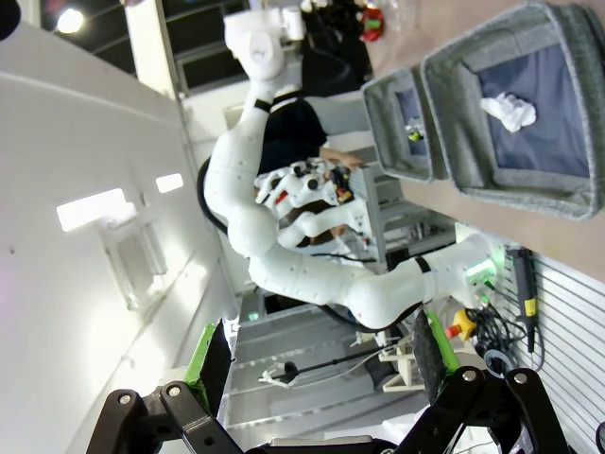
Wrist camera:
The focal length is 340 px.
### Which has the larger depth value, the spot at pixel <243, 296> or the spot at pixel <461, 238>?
the spot at pixel <243, 296>

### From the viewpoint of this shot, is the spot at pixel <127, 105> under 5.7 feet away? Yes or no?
no

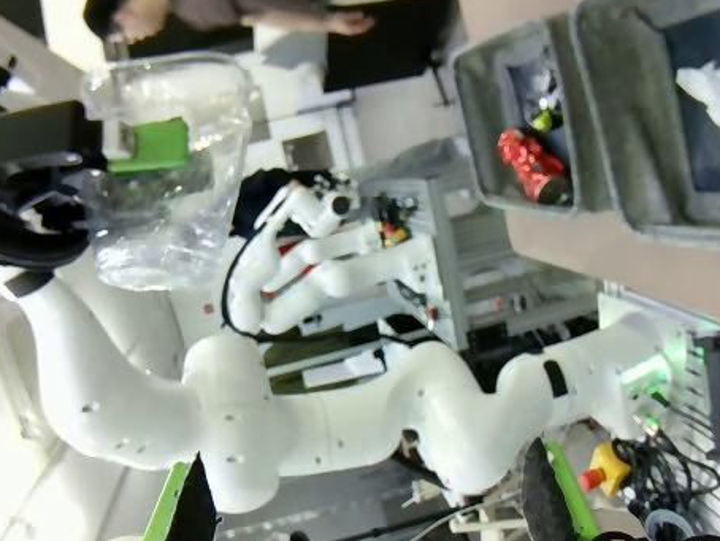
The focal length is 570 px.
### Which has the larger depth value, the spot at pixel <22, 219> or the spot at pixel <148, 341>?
the spot at pixel <148, 341>

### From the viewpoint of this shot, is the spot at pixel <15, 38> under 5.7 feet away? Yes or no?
no

